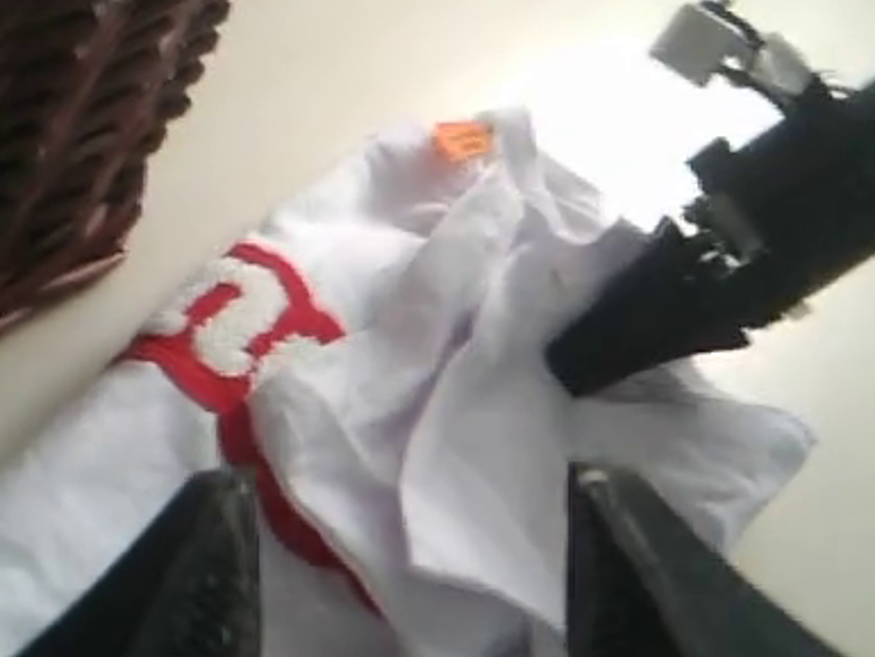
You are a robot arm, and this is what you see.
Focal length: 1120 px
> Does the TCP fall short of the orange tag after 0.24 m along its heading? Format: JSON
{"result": true}
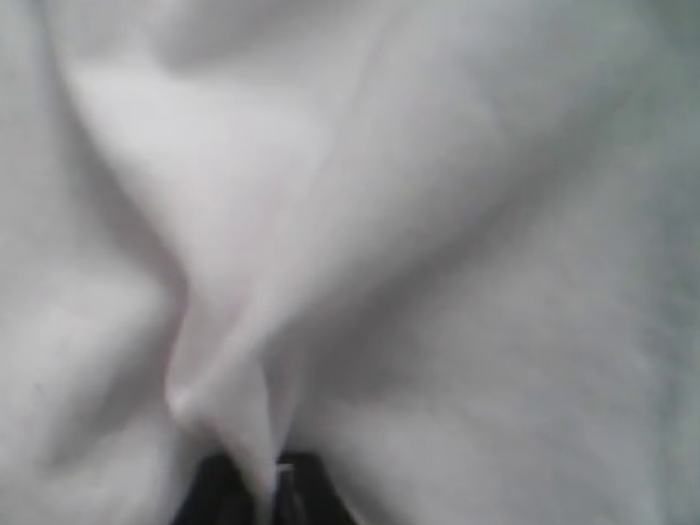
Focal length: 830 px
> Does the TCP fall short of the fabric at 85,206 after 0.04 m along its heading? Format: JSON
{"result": false}
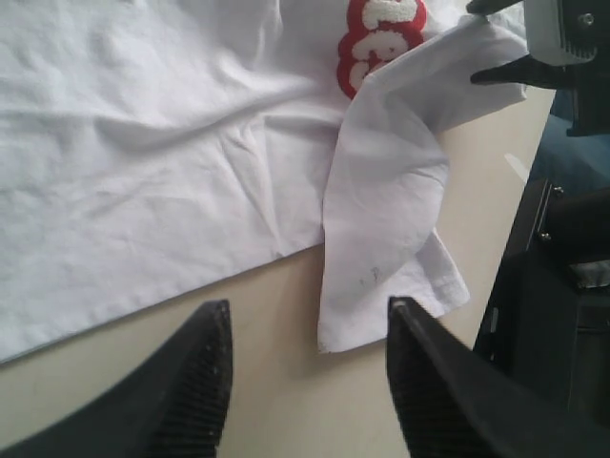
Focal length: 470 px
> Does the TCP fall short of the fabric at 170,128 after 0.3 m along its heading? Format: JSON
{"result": false}
